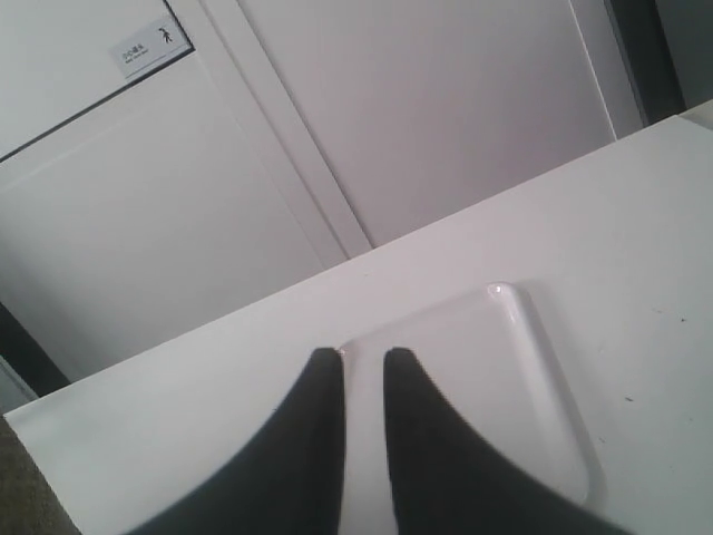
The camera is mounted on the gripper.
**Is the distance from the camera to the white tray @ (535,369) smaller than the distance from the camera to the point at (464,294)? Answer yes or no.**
Yes.

